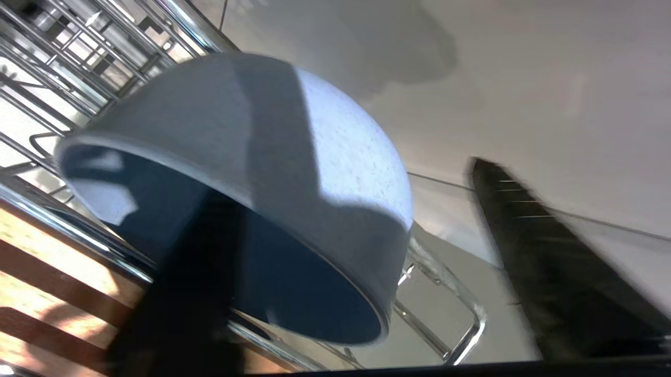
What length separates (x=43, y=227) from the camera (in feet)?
0.35

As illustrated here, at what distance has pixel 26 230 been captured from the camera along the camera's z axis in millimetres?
104

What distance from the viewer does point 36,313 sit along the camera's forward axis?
109mm

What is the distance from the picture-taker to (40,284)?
0.355ft

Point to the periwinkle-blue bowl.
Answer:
(293,172)

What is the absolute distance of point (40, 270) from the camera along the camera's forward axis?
0.354 ft

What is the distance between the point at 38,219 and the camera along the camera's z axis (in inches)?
4.15

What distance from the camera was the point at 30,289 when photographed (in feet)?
0.35

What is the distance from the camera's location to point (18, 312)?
0.11 metres
